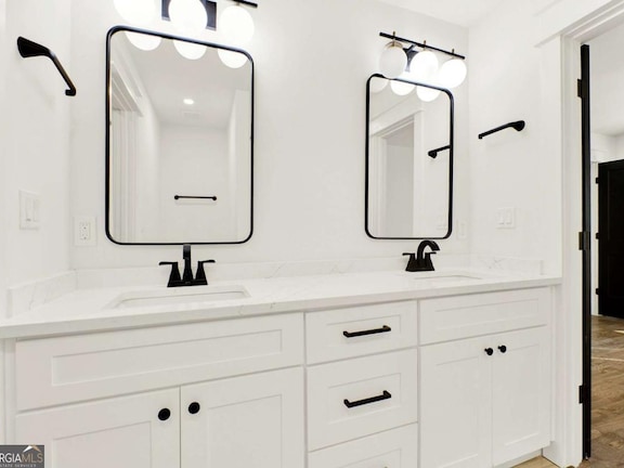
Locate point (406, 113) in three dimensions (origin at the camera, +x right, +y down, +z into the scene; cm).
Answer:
(55, -70, 199)

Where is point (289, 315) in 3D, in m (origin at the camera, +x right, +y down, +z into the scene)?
(-0.07, 0.27, 1.14)

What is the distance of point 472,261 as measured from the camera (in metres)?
2.08

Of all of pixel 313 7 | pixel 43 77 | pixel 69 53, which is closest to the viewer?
pixel 43 77

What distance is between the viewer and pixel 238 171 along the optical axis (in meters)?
1.65

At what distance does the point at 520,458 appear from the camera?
63.2 inches

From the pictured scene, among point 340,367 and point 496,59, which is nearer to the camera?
point 340,367

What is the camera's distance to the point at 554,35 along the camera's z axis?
5.19ft

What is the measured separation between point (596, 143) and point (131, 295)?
5.49m

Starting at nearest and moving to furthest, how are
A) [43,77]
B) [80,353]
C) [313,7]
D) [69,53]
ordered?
[80,353] < [43,77] < [69,53] < [313,7]

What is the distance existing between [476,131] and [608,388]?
79.6 inches

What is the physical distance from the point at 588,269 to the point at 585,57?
1.02 m

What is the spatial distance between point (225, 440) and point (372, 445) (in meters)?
0.53

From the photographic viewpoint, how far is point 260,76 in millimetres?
1699

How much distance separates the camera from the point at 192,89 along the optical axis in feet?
5.24

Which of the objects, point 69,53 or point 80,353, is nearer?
point 80,353

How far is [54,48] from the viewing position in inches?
50.7

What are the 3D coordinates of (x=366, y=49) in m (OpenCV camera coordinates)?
(0.31, -1.03, 1.91)

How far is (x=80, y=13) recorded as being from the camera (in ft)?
4.77

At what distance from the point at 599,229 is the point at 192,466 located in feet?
17.8

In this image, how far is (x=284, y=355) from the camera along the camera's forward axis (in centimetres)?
112

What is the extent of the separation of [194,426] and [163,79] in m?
1.40
